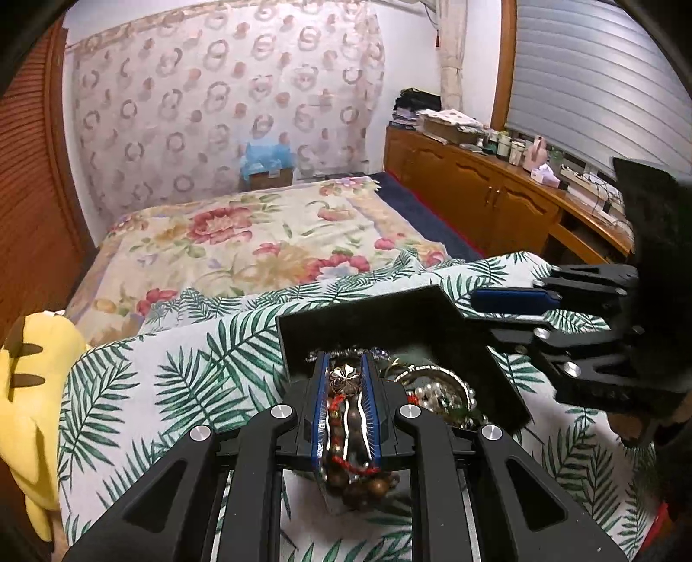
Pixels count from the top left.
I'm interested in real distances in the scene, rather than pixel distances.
1. Judging from the image, how far is point (257, 141) from point (390, 508)?
79.9 in
2. Tell me how far it is between point (380, 96) and point (129, 198).
81.1 in
3. Depth reading at point (129, 198)?
53.6 in
4. Depth-wise, point (390, 508) or point (257, 141): which comes first?
point (390, 508)
5. What's the camera's distance to point (553, 298)?
5.1 in
6. Given point (380, 96) and point (382, 473), return the one farther from the camera.
point (380, 96)
